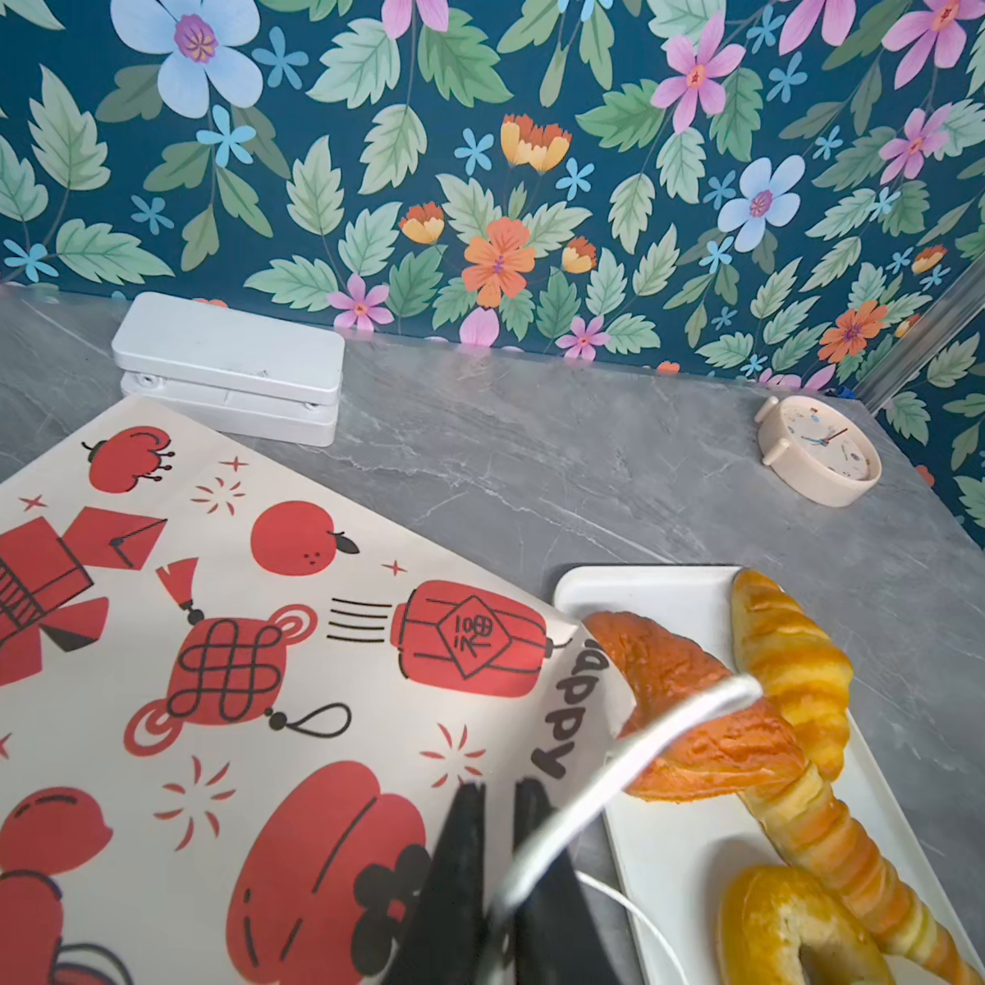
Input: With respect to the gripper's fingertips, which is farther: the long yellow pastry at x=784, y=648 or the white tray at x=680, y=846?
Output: long yellow pastry
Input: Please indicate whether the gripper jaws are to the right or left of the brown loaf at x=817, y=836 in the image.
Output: left
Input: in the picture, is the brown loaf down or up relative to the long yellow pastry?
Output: down
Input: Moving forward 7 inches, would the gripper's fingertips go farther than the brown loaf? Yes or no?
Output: yes
